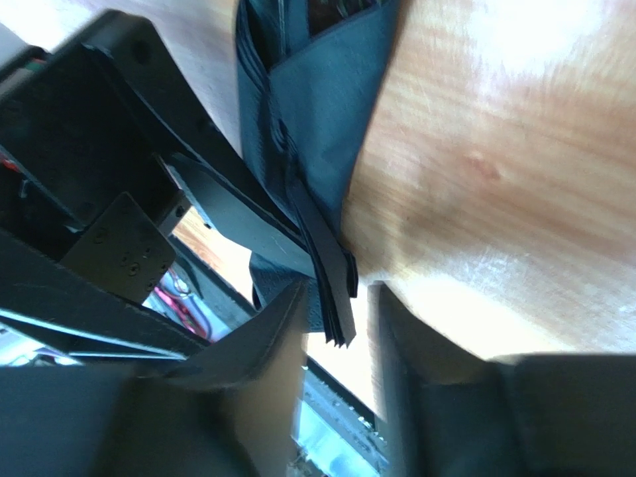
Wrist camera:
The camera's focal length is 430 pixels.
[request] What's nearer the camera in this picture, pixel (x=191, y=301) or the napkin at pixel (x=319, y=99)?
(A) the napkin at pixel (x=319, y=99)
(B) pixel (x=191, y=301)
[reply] A
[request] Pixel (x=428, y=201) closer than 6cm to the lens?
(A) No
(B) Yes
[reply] A
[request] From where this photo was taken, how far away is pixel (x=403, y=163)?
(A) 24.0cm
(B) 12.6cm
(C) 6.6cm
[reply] B
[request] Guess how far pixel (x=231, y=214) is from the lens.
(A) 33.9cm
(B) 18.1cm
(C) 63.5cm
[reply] B
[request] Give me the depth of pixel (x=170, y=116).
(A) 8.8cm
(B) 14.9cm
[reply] B
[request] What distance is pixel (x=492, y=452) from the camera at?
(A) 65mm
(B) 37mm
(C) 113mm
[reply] B
